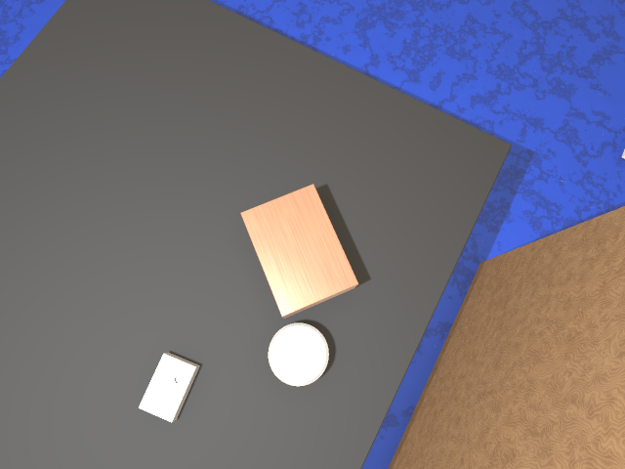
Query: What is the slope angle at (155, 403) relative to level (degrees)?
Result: approximately 0 degrees
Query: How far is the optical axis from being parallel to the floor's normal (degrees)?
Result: approximately 14 degrees
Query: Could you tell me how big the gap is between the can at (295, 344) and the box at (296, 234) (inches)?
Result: approximately 0.5 inches
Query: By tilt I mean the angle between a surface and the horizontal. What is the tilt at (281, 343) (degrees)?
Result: approximately 0 degrees
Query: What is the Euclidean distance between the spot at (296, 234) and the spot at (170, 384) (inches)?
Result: approximately 10.7 inches
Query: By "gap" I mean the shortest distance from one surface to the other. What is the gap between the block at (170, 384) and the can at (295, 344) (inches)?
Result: approximately 4.0 inches
